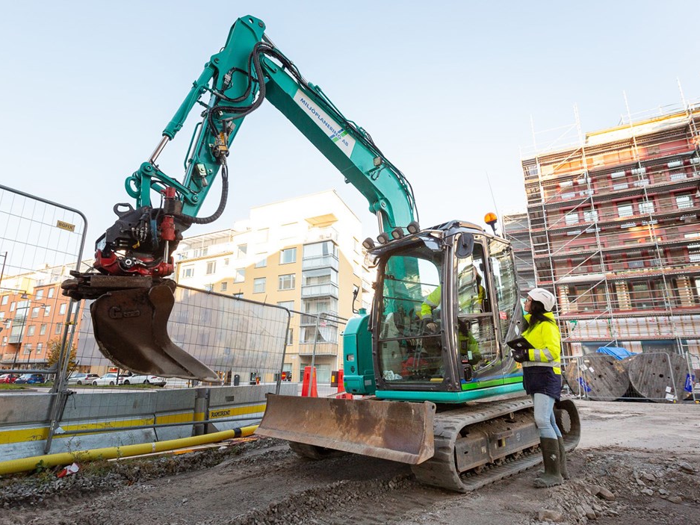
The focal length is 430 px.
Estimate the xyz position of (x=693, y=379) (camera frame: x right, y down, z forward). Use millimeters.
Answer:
(10945, 3747, 14099)

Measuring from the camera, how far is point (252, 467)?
4.44 meters

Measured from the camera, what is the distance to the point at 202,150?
4291mm

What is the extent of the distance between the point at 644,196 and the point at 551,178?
5184 mm

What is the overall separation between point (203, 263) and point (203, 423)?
34.8 meters

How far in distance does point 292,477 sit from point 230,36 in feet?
15.5

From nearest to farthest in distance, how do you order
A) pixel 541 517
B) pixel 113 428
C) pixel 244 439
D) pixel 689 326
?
pixel 541 517 < pixel 113 428 < pixel 244 439 < pixel 689 326

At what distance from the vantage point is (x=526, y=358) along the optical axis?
4.10 m

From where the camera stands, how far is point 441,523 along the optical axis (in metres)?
2.95

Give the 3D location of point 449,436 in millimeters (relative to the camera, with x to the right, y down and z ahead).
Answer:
(784, 1385, 3429)

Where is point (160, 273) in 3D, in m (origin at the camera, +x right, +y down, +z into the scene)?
(-1.72, 0.10, 3.78)

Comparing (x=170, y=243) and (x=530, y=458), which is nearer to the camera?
(x=170, y=243)

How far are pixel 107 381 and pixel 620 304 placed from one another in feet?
89.0

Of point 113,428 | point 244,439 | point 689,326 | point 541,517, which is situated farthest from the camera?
point 689,326

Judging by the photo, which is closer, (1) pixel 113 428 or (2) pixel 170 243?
(2) pixel 170 243

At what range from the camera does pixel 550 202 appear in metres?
27.7

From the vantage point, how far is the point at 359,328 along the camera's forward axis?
5095mm

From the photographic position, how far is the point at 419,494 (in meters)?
3.65

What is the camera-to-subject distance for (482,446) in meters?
4.00

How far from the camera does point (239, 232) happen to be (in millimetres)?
38631

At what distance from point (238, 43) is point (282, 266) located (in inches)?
1173

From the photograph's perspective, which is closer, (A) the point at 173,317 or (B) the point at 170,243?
(B) the point at 170,243

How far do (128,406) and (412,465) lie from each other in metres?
3.29
